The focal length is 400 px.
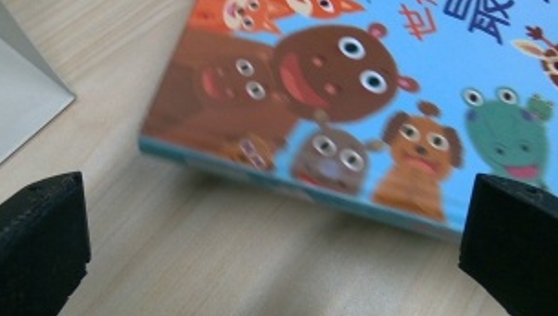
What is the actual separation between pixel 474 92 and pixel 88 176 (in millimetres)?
143

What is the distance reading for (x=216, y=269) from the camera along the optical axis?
143 mm

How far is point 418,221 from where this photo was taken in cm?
12.8

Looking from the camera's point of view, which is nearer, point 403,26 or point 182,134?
point 182,134

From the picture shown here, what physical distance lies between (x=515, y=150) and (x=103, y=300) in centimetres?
14.4

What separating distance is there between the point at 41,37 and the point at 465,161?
0.18 m

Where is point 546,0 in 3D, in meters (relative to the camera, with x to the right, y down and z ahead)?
(0.113, -0.067, 0.180)

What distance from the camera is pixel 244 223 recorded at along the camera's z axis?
15.2 cm

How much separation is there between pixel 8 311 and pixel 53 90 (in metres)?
0.12

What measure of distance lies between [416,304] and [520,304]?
0.251ft

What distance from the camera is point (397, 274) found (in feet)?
0.51

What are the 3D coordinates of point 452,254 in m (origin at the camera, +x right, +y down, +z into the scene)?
(0.068, 0.038, 0.164)

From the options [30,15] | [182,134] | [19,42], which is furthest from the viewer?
[30,15]

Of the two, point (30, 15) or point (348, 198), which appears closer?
point (348, 198)

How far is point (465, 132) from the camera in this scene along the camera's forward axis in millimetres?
132

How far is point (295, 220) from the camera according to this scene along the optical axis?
0.16 m

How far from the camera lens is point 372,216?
0.13 metres

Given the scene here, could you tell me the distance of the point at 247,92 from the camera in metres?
0.13

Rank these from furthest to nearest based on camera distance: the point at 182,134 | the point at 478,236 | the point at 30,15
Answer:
the point at 30,15 → the point at 182,134 → the point at 478,236

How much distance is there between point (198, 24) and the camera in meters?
0.14

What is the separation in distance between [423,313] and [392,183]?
2.25 inches

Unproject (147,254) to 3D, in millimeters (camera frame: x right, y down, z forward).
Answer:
(-48, 35, 140)
